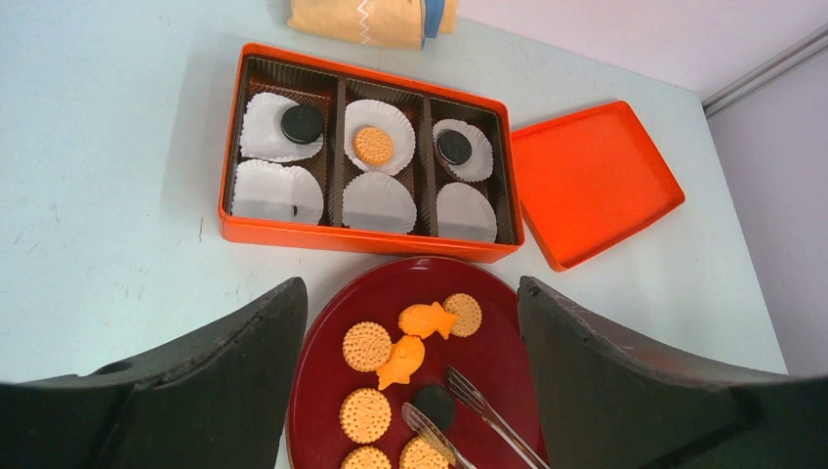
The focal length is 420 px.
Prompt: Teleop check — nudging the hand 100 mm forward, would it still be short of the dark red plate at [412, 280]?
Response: Yes

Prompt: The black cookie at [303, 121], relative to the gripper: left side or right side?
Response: Left

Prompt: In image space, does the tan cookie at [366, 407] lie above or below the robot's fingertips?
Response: Below

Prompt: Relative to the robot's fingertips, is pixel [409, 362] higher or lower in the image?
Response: Lower

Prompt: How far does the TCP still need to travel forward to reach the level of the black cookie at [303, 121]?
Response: 317 mm

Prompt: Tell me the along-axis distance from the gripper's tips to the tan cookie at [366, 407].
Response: 45 mm

